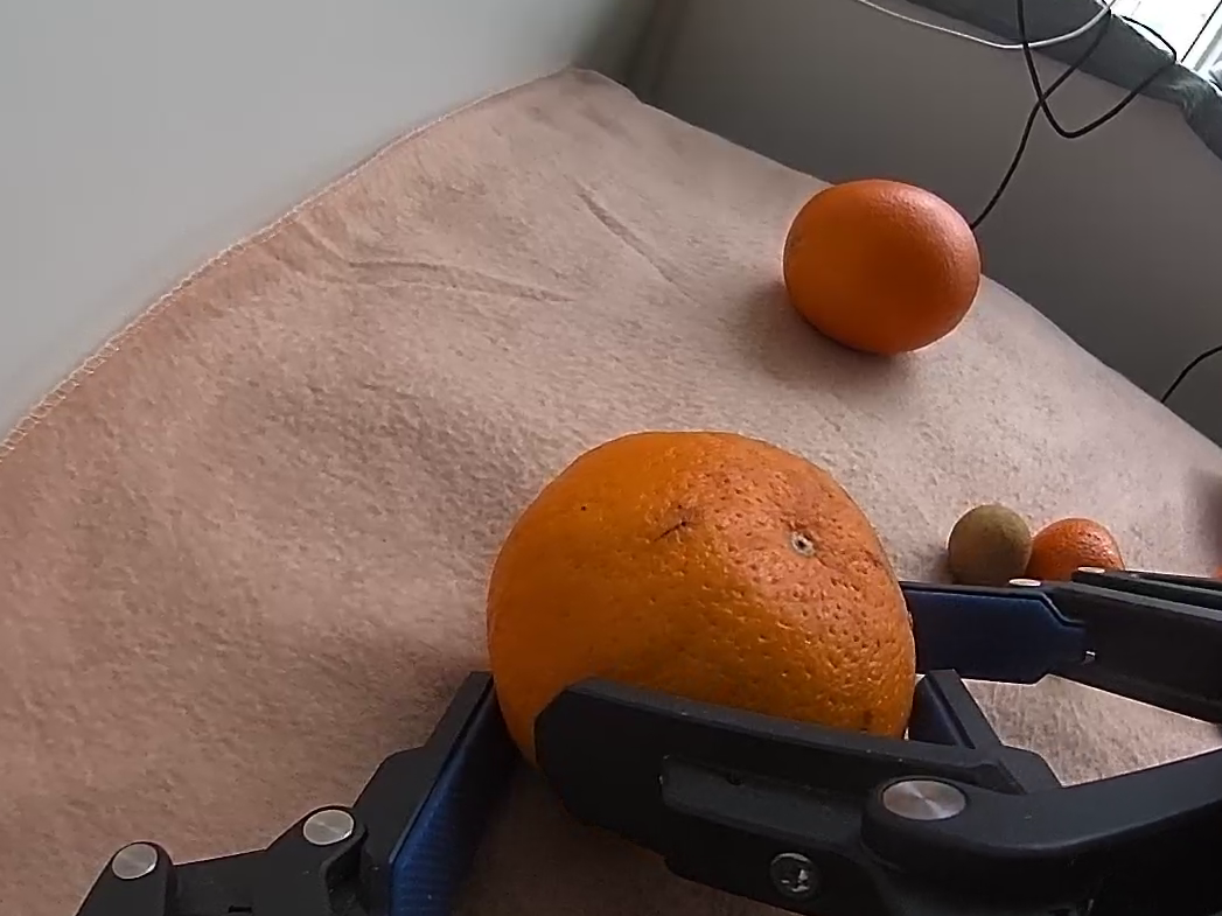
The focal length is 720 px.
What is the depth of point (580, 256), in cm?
22.0
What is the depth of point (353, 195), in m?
0.185
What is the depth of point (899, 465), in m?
0.216
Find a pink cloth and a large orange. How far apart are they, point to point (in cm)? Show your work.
Pink cloth: at (206, 592), depth ~ 10.4 cm
Large orange: at (699, 565), depth ~ 8.9 cm
Gap in the image plane ~ 8.9 cm
Depth gap = 10.4 - 8.9 = 1.5 cm
Straight-line distance = sqrt(gap in the image plane**2 + depth gap**2) = sqrt(8.9**2 + 1.5**2) = 9.0 cm
